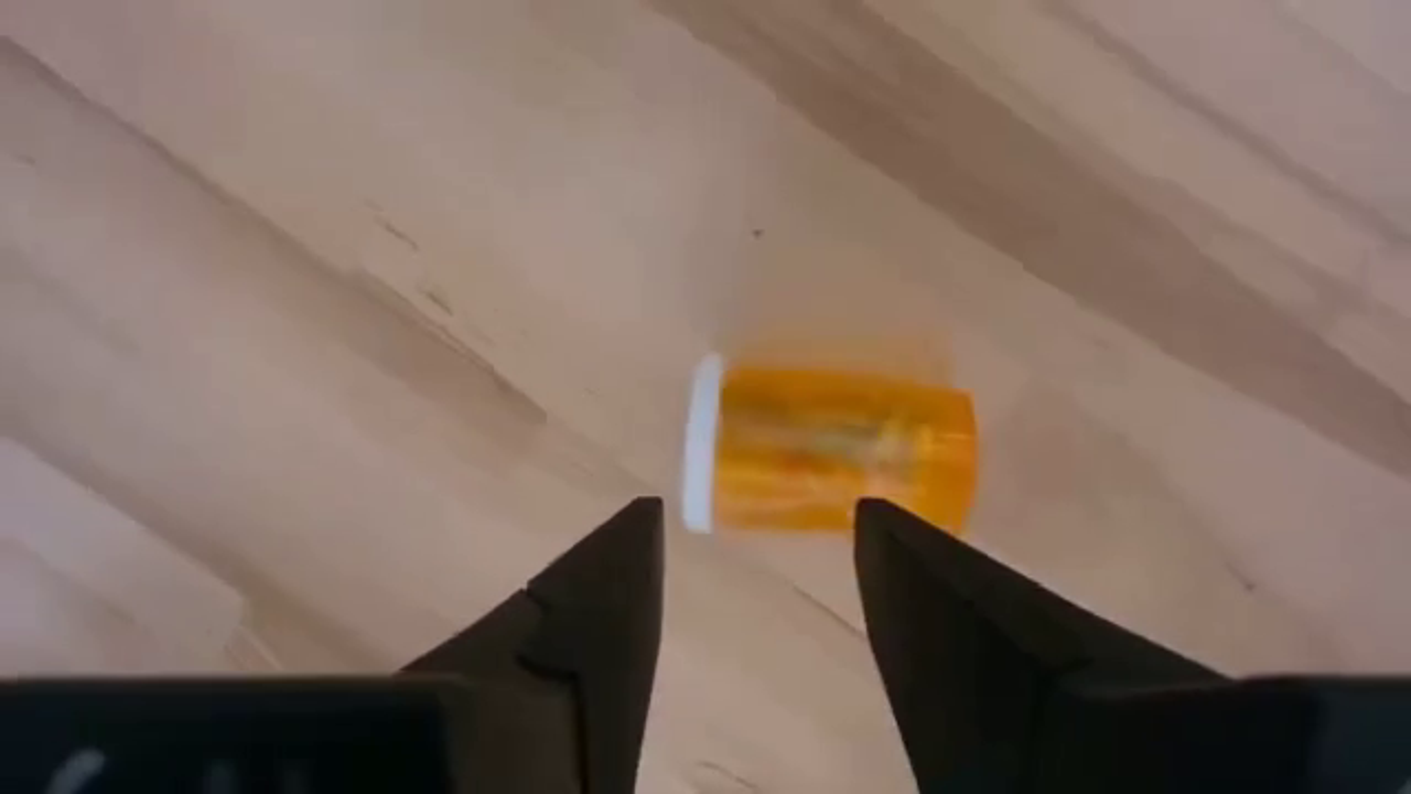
### How broad is the bottle at (832, 451), in centimeters? Just the number.
6.3

### Quick one: depth of the bottle at (832, 451), in centimeters? Just the number.
16.2

